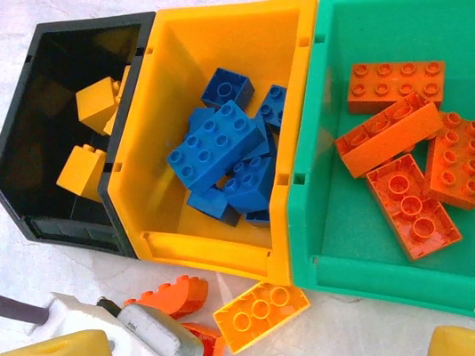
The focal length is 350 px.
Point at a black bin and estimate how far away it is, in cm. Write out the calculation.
Position in the image: (36, 187)
Opposite edges: (58, 244), (77, 20)
Size in the image = sqrt((77 - 58)^2 + (244 - 20)^2) = 225 px
Physical size ≈ 18.3 cm
Depth = focal length * physical size / size in the image = 350 * 18.3 / 225 = 28.5 cm
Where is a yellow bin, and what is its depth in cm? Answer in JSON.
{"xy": [205, 44], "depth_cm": 26.7}
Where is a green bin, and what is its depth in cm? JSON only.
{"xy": [338, 214], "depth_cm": 25.4}
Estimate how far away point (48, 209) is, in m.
0.312
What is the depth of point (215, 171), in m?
0.244
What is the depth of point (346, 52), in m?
0.246
